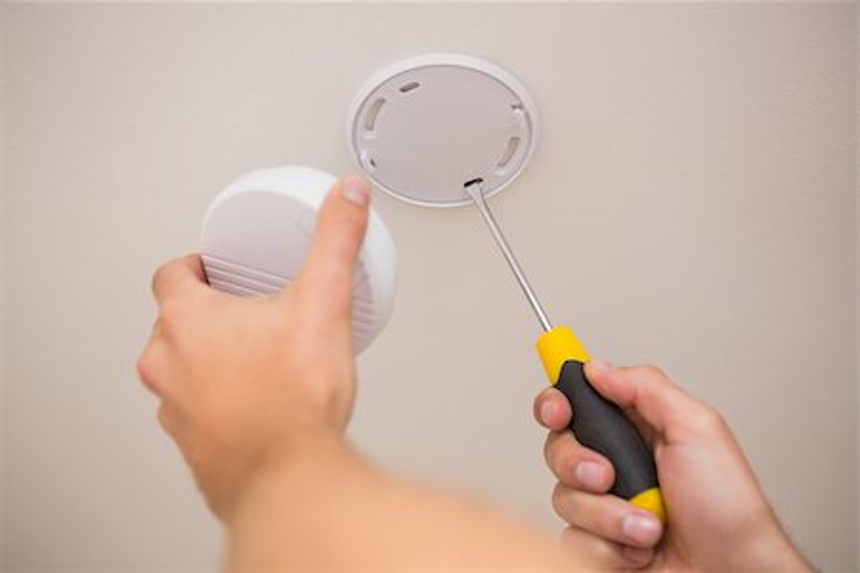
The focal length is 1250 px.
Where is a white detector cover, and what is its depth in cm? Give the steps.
Position in the image: (283, 239)
Endpoints: (211, 205), (392, 291)
Size in the image = sqrt((392 - 211)**2 + (291 - 205)**2) = 200 px
Physical size ~ 9.5 cm
Distance from the camera = focal length * physical size / size in the image = 1250 * 9.5 / 200 = 59.4 cm
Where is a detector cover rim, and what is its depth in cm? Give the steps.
Position in the image: (434, 109)
Endpoints: (346, 121), (539, 123)
Size in the image = sqrt((539 - 346)**2 + (123 - 121)**2) = 193 px
Physical size ~ 10.2 cm
Distance from the camera = focal length * physical size / size in the image = 1250 * 10.2 / 193 = 66.1 cm
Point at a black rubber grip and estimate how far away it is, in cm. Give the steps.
Position in the image: (608, 432)
Endpoints: (562, 367), (646, 488)
Size in the image = sqrt((646 - 562)**2 + (488 - 367)**2) = 147 px
Physical size ~ 7.5 cm
Distance from the camera = focal length * physical size / size in the image = 1250 * 7.5 / 147 = 63.8 cm
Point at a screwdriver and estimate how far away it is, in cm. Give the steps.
Position in the image: (580, 394)
Endpoints: (465, 184), (664, 520)
Size in the image = sqrt((664 - 465)**2 + (520 - 184)**2) = 391 px
Physical size ~ 20.1 cm
Distance from the camera = focal length * physical size / size in the image = 1250 * 20.1 / 391 = 64.3 cm
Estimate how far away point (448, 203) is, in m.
0.71
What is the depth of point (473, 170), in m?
0.69
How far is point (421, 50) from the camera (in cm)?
65.8
